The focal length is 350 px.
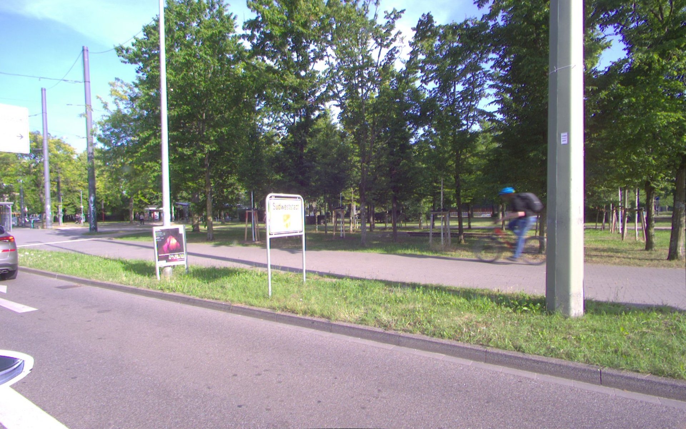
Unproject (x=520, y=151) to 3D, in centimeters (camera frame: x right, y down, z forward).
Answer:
(507, -192, 1008)

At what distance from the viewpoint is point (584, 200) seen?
14.9 feet

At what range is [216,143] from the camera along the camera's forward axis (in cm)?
1751

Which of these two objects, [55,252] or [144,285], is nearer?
[144,285]

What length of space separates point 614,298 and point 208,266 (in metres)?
8.69

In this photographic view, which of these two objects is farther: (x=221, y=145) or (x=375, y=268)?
(x=221, y=145)

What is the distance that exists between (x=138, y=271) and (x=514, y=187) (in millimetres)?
10434

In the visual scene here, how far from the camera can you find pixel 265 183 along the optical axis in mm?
16826

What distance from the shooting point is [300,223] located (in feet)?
22.3

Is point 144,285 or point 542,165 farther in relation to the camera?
point 542,165

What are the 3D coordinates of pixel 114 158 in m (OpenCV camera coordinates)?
(-14.26, -3.71, 21.82)

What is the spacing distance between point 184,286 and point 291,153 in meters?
9.25

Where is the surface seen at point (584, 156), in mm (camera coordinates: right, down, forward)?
(3115, -799, 4534)

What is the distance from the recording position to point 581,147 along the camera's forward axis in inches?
178

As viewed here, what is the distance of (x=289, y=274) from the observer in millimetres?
7921

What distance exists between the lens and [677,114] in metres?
6.57

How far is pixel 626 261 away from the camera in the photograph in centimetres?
854

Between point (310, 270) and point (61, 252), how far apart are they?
10.7m

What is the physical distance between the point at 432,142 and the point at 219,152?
38.2 feet

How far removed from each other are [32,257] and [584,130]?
53.7ft

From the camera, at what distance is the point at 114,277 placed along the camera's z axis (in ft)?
28.3

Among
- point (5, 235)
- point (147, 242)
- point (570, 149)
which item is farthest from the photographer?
point (147, 242)

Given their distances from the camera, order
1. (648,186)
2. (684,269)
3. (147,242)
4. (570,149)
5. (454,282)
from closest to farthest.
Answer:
(570,149) < (454,282) < (684,269) < (648,186) < (147,242)
